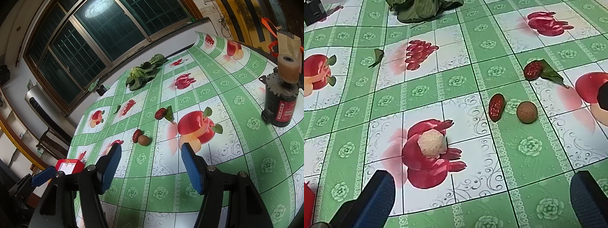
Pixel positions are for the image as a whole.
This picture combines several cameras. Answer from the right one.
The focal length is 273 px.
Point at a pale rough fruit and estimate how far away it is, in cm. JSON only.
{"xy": [433, 143], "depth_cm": 25.3}
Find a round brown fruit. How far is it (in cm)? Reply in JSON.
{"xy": [526, 112], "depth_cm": 26.5}
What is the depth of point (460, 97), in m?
0.322
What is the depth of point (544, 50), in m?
0.365
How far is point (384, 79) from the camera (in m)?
0.377
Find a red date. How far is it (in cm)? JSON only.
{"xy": [497, 107], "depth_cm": 28.3}
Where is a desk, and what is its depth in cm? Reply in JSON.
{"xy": [530, 200], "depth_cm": 21.3}
